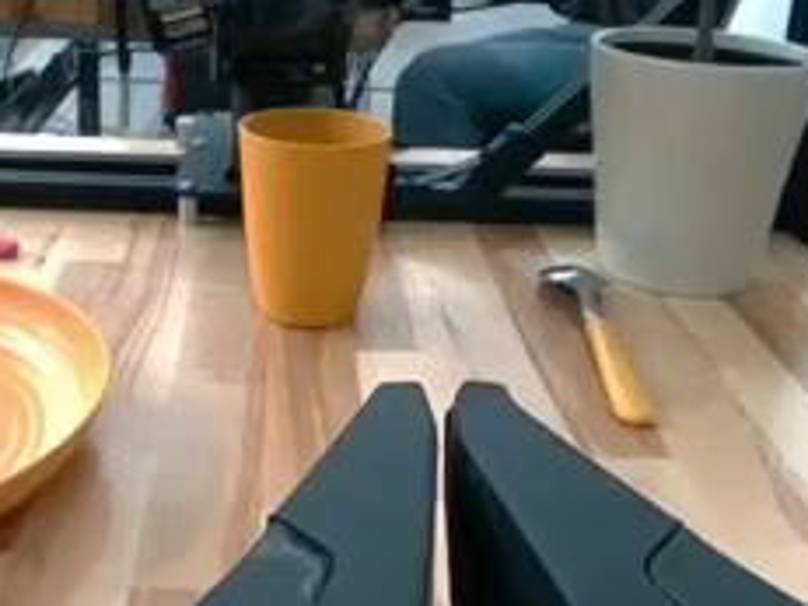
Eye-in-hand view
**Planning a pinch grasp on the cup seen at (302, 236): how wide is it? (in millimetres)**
71 millimetres

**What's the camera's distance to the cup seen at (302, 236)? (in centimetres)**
58.1 centimetres

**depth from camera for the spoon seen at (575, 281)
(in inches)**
26.1 inches

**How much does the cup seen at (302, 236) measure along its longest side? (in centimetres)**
11.8 centimetres

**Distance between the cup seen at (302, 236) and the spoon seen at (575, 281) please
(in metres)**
0.177 metres

